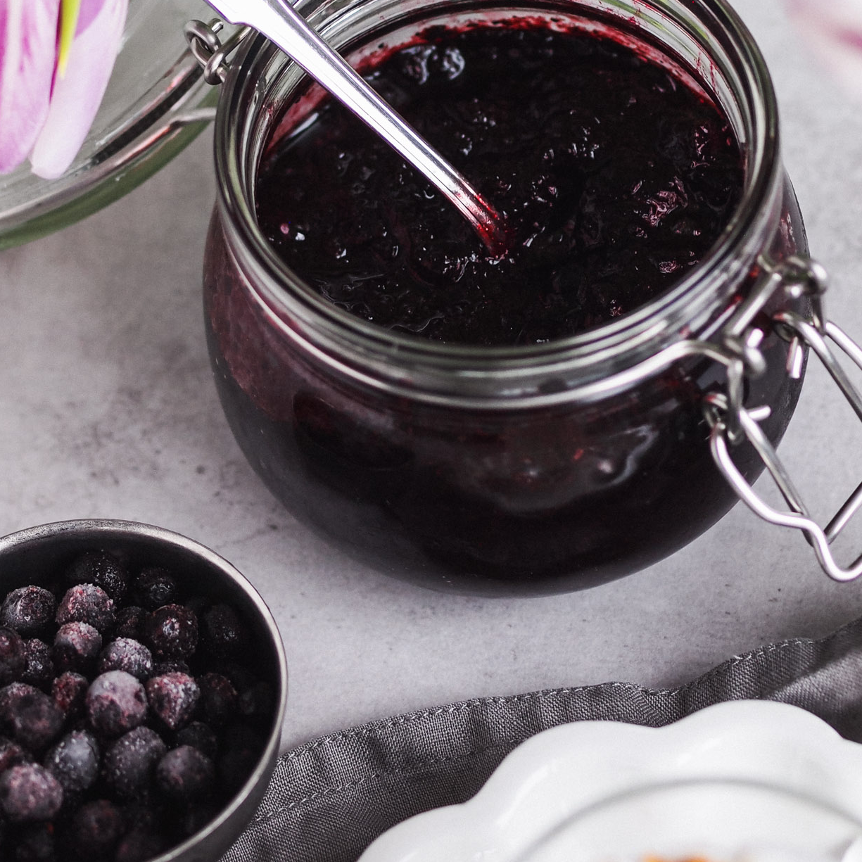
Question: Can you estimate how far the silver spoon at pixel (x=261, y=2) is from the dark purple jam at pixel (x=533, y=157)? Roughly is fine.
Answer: 6 centimeters.

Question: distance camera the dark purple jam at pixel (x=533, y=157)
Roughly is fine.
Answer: 41 centimeters.

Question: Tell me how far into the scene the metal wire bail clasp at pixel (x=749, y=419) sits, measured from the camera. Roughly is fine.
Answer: 36 centimeters.

